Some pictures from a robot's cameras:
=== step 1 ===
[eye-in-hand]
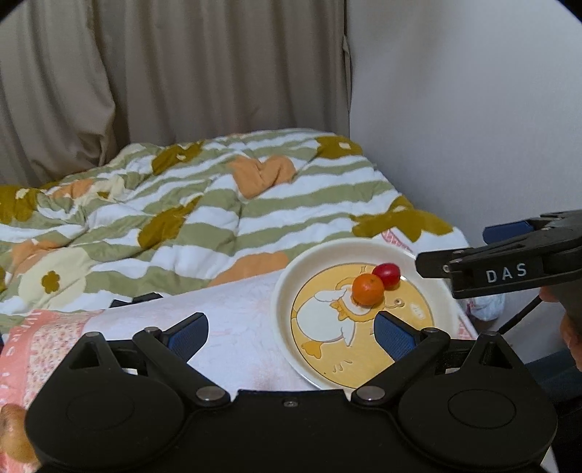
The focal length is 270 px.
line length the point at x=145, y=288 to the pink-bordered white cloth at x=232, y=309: 12 inches.
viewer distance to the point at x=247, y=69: 41 inches.
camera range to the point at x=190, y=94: 42 inches.
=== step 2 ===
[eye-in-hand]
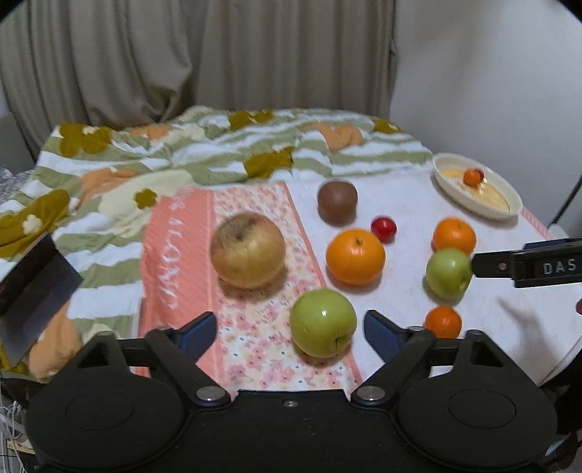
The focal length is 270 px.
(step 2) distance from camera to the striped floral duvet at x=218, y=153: 33 inches.
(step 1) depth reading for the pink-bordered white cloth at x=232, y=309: 12 inches.
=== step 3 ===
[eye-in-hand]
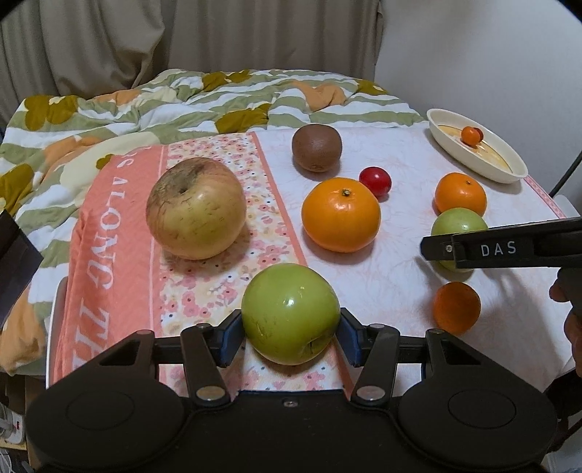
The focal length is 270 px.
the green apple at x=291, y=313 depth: 5 inches.
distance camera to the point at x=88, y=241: 7 inches.
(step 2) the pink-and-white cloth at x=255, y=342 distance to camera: 9 inches.
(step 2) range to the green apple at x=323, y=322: 8 inches.
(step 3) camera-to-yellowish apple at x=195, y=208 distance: 6 inches.
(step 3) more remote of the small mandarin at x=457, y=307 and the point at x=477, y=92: The point at x=477, y=92.
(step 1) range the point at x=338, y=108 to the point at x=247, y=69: 19 inches.
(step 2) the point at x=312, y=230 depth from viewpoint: 13 inches.
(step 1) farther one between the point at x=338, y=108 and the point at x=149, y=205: The point at x=338, y=108.
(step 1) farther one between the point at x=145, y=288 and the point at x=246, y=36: The point at x=246, y=36.
